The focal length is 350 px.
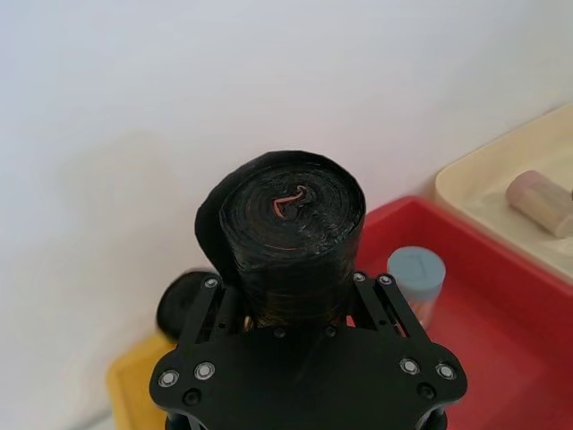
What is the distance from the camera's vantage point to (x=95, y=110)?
0.659 feet

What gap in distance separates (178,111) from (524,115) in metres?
0.455

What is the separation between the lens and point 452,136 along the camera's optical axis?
0.409 metres

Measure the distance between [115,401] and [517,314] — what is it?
35.2cm

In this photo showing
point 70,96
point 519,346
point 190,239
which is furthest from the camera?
point 519,346

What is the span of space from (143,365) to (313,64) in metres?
0.277

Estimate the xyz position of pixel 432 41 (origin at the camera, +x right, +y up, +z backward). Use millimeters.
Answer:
(132, 153, -319)

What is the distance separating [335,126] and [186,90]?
139 mm

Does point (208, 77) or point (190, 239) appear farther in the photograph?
point (190, 239)

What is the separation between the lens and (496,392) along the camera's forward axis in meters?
0.295

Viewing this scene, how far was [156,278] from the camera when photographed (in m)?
0.275

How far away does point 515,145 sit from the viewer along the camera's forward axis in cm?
48.0

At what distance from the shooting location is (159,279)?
27.7cm

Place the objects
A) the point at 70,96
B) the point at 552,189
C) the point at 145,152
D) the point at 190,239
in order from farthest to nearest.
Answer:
the point at 552,189
the point at 190,239
the point at 145,152
the point at 70,96

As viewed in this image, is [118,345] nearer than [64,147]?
No

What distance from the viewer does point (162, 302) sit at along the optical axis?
209 mm

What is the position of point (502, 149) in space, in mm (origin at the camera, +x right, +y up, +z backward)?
(288, 81, -469)

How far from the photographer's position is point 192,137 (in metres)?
0.241

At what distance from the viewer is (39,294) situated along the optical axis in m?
0.229

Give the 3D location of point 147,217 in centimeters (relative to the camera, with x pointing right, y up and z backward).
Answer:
(-9.9, -0.5, -24.7)

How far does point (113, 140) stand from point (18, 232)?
3.03 inches

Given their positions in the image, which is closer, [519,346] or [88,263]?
[88,263]

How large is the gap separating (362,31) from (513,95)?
0.264 meters
